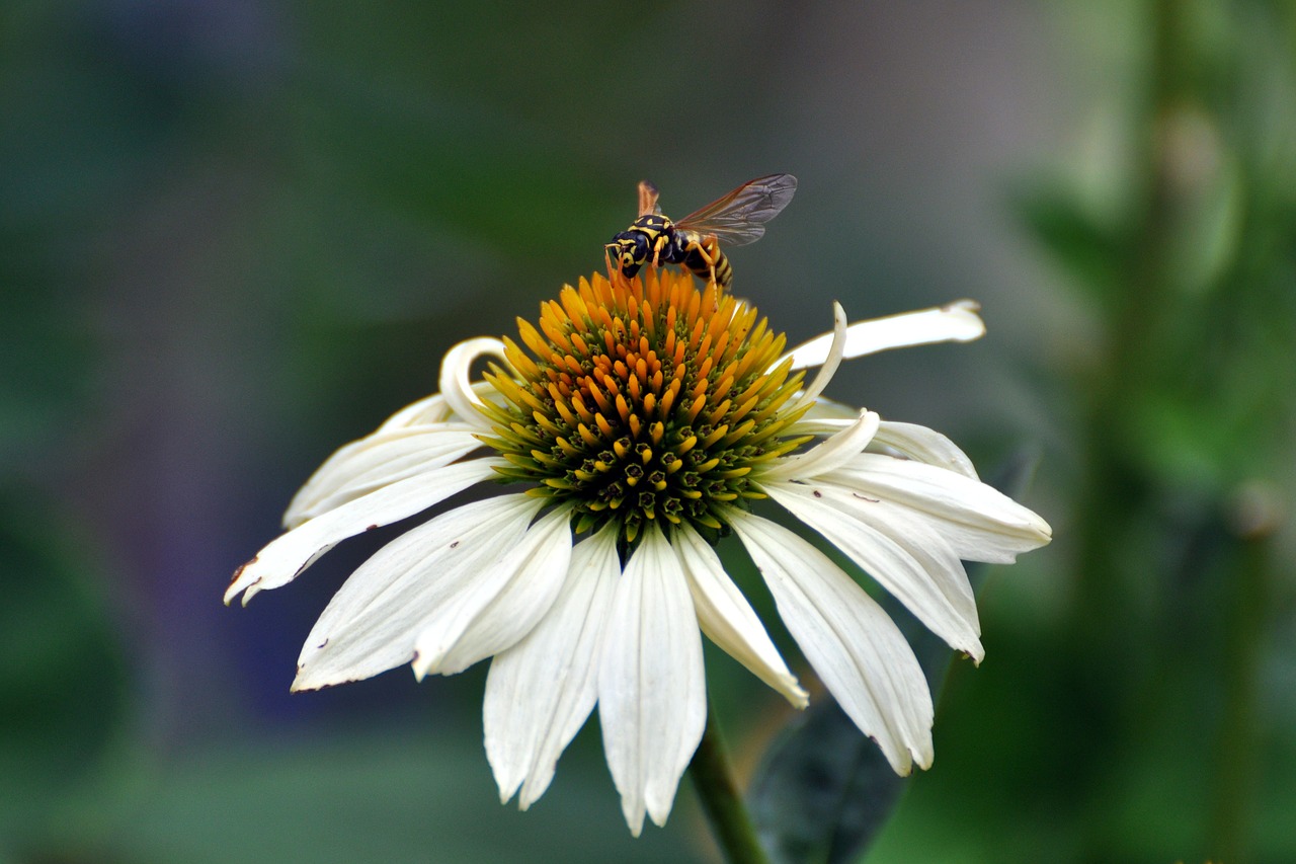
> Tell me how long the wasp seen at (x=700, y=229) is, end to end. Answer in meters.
0.022 m
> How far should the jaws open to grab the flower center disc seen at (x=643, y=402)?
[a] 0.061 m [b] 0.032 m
[b]
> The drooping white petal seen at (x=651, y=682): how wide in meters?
0.009 m
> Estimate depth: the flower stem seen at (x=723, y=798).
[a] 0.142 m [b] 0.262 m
[a]
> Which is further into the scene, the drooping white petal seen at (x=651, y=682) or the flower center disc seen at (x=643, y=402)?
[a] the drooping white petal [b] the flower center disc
[b]
